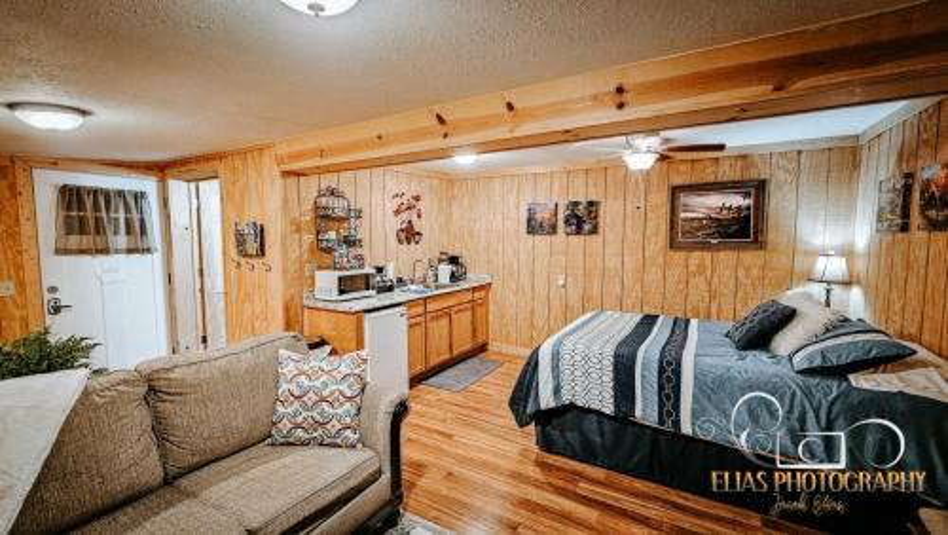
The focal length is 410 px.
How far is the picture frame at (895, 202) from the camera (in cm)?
269.5
